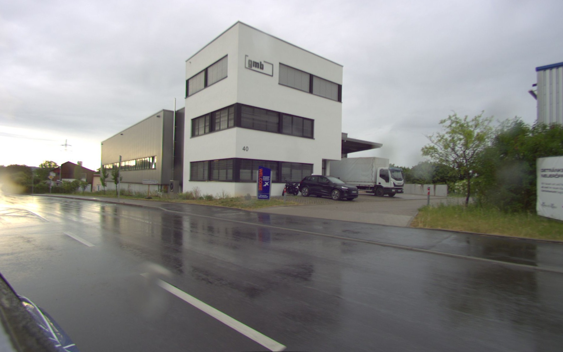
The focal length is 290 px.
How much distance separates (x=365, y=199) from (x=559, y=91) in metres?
12.3

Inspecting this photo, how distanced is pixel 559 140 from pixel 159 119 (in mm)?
30357

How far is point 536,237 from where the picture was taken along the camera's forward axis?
694cm

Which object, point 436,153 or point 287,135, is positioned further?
point 287,135

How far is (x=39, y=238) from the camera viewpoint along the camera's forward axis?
8.13 metres

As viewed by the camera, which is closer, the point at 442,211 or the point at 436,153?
the point at 442,211

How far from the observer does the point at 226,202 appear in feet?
57.0

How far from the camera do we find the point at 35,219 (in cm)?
1200

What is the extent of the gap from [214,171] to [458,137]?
1667 cm

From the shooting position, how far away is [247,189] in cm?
2053

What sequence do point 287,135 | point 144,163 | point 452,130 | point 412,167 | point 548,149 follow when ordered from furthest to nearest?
point 412,167
point 144,163
point 287,135
point 452,130
point 548,149

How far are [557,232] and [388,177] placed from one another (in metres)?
18.0

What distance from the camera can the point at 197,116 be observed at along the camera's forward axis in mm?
24904

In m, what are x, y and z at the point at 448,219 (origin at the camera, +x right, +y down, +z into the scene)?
(5.43, 1.38, 9.26)

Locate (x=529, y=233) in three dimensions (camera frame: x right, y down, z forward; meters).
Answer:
(6.21, 1.41, 7.20)

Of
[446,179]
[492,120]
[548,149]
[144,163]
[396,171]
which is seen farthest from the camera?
[446,179]

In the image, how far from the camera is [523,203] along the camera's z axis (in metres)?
9.62

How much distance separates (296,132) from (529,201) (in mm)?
16043

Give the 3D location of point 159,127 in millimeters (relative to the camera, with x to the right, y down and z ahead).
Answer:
(-12325, -4818, 30541)

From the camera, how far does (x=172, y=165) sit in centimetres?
2977

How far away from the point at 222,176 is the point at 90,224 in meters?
11.5

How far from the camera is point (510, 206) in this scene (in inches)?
385
